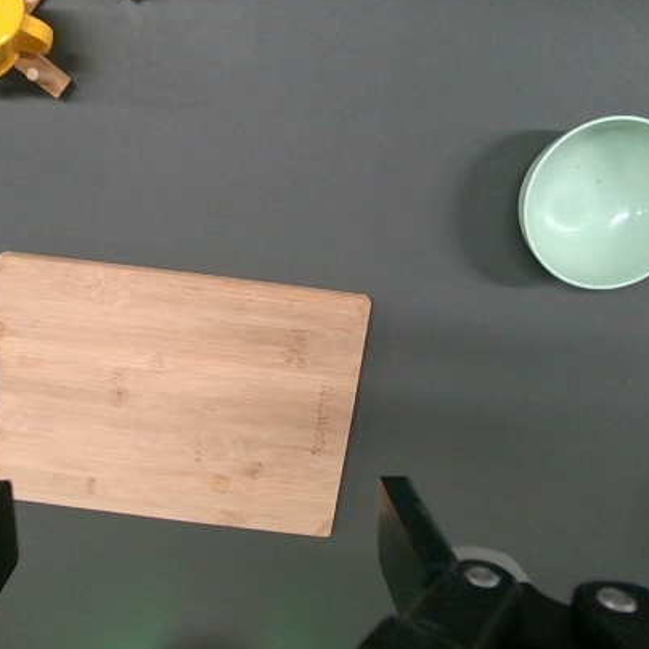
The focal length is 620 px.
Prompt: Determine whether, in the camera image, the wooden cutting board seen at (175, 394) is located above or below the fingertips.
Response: above

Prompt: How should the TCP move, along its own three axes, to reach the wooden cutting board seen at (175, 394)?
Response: 4.7 centimeters to the left, 7.5 centimeters down, 40.1 centimeters forward

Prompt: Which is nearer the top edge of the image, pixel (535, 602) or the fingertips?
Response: the fingertips

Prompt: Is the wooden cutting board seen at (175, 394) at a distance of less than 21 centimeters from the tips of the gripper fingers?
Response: no

